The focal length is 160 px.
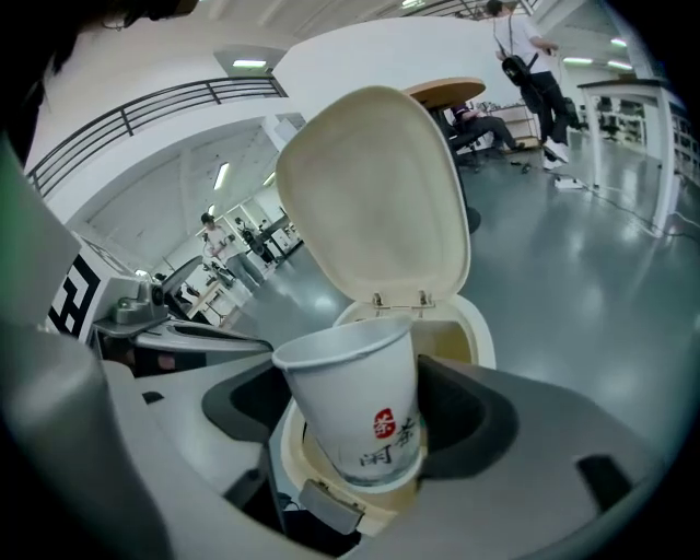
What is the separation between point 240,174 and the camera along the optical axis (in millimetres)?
3772

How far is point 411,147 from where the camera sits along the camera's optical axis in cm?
10.8

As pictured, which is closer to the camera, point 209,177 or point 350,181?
point 350,181

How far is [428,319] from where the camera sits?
0.20m

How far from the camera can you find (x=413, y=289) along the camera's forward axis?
0.669ft

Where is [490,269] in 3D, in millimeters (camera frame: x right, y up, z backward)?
(589, 33, -576)

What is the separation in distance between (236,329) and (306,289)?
0.88 meters

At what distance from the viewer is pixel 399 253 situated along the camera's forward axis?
0.19 metres

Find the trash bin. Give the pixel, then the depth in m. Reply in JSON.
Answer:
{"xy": [474, 334], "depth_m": 0.141}

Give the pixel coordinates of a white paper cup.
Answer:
(356, 407)

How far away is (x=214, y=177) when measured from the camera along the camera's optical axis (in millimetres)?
2960

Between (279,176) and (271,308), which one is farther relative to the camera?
(271,308)

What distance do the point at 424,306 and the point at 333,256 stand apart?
0.14 m

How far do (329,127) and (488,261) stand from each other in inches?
31.41

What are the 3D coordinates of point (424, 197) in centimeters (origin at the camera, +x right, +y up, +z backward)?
(6.6, 7.1, -13.2)

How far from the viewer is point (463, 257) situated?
5.76 inches

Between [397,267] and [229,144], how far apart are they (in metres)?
4.04

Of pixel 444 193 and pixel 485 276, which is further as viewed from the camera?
pixel 485 276

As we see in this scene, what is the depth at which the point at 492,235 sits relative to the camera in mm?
684
